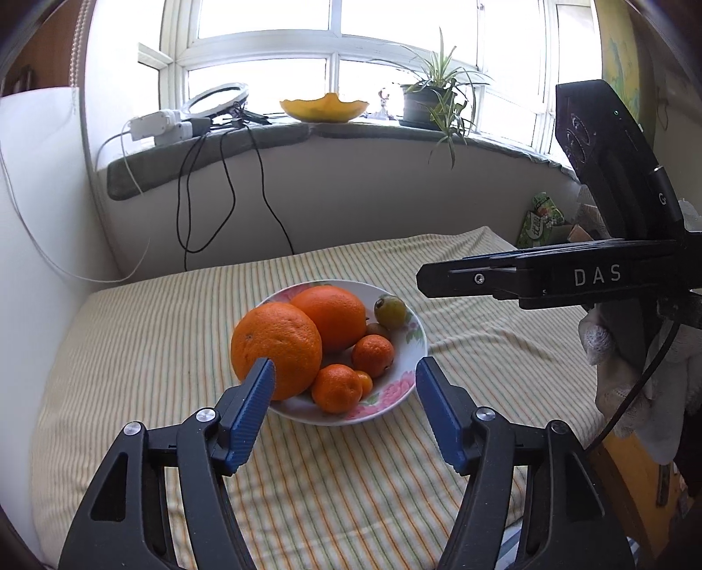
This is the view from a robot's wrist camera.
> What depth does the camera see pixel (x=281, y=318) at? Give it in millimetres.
179 mm
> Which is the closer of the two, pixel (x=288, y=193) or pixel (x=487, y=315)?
pixel (x=487, y=315)
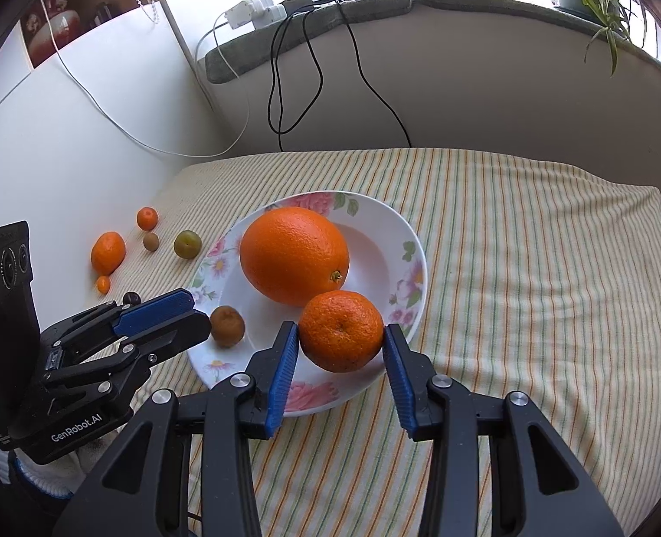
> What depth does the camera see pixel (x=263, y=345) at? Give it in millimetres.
179 mm
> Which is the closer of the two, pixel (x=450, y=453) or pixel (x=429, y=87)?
pixel (x=450, y=453)
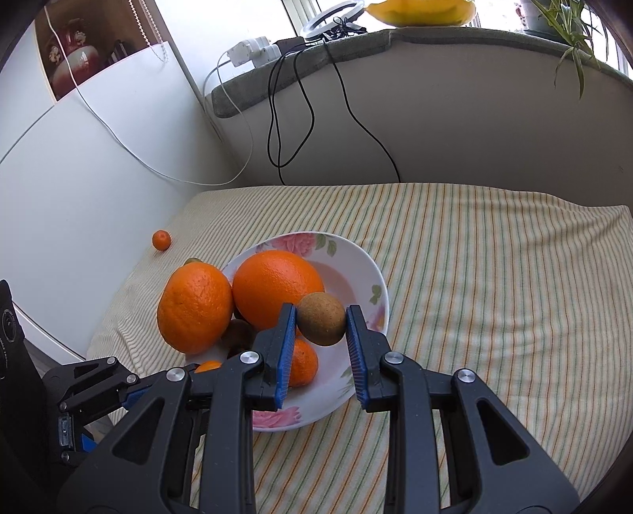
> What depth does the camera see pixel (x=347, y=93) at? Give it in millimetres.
335 mm
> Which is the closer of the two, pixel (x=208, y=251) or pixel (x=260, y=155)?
pixel (x=208, y=251)
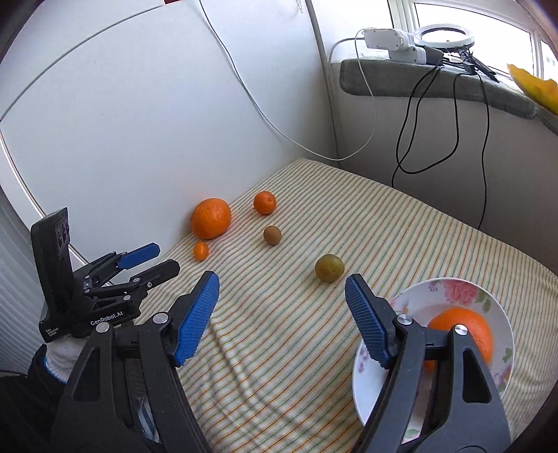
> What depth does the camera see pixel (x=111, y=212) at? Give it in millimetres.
258 mm
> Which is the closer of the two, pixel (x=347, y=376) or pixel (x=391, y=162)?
pixel (x=347, y=376)
